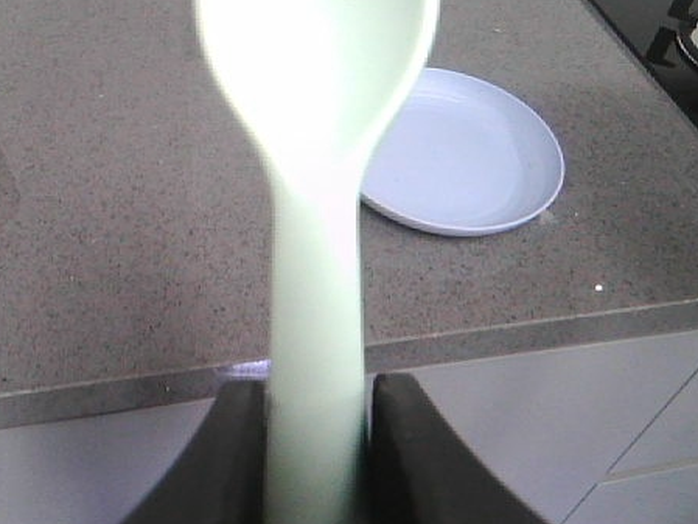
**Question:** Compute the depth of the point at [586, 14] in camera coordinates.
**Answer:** 936 millimetres

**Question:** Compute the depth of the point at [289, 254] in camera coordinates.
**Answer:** 118 millimetres

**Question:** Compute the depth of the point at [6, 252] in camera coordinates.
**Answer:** 574 millimetres

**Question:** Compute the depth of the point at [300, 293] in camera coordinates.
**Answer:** 115 millimetres

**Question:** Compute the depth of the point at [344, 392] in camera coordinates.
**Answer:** 109 millimetres

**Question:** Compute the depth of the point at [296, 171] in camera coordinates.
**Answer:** 122 millimetres

